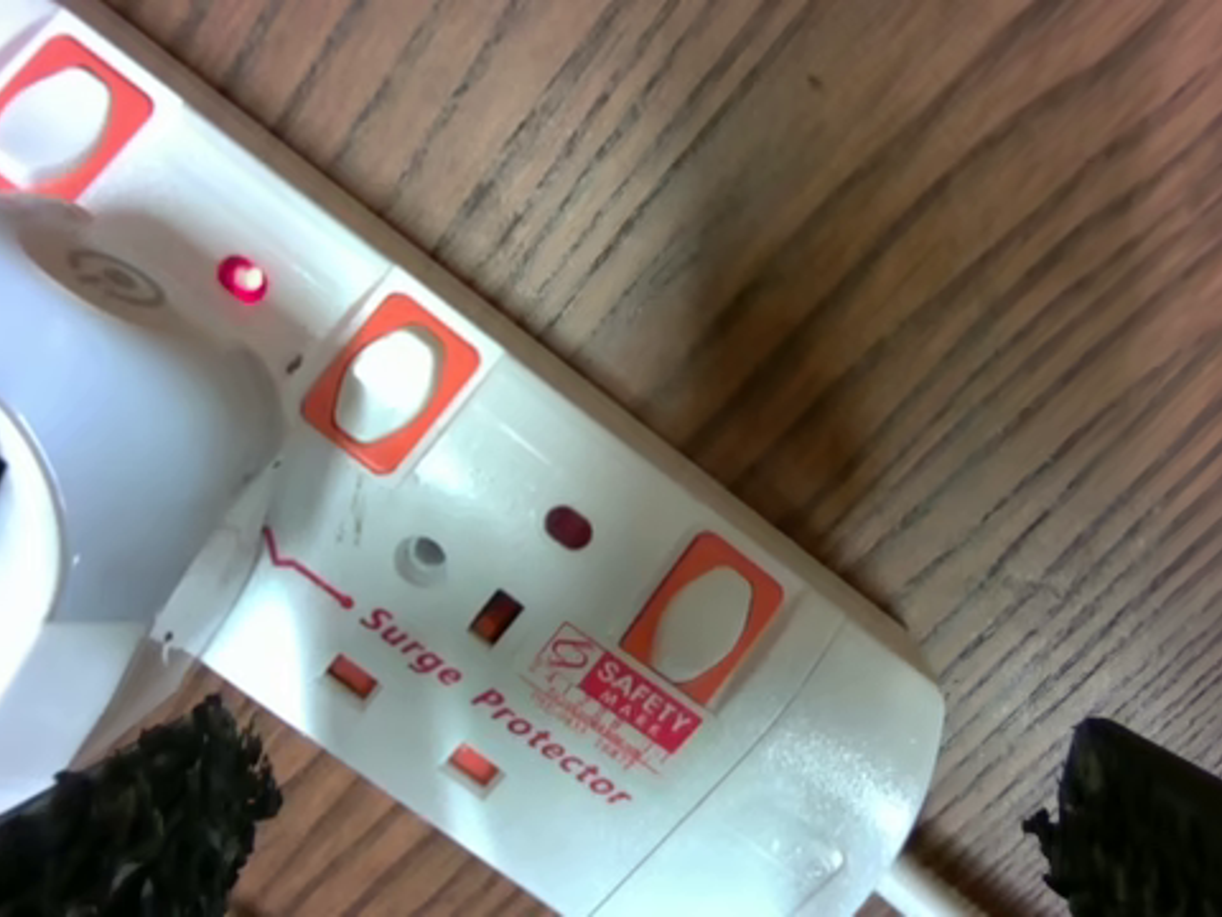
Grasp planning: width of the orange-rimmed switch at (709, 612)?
1.6 centimetres
